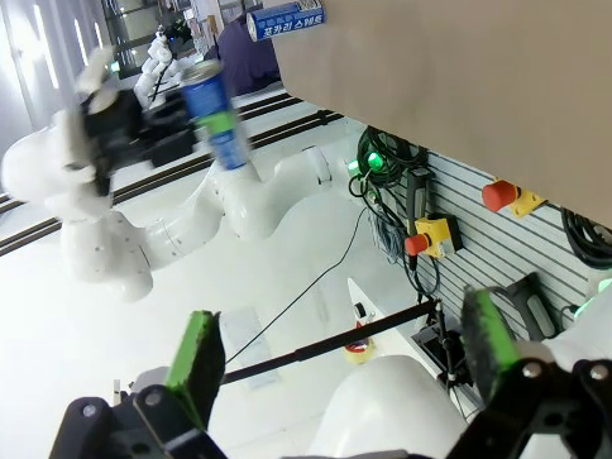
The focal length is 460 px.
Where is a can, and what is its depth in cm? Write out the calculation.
Position in the image: (304, 13)
Endpoints: (248, 27), (323, 8)
Size in the image = sqrt((323 - 248)^2 + (27 - 8)^2) = 77 px
Actual size ≈ 13.8 cm
Distance from the camera = focal length * actual size / size in the image = 460 * 13.8 / 77 = 82.4 cm
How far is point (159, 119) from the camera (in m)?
0.511
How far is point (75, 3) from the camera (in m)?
5.560
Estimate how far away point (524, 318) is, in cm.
69.2
